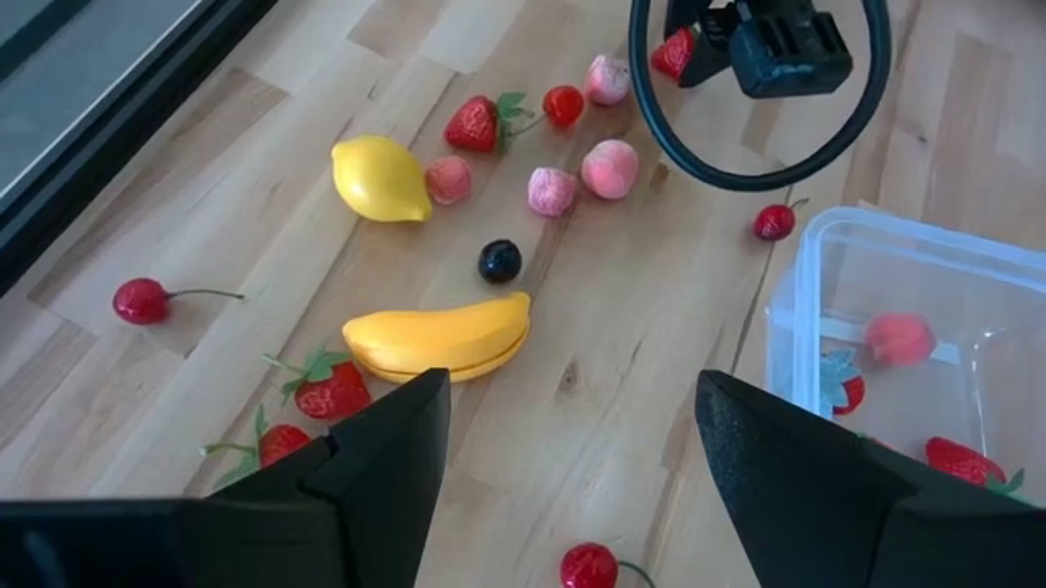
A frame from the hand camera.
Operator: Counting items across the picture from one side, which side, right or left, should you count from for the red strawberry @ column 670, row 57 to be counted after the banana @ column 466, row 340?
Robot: left
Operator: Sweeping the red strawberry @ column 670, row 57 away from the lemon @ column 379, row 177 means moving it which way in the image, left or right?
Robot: right
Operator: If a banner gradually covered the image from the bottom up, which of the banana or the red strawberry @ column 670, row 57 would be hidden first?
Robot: the banana
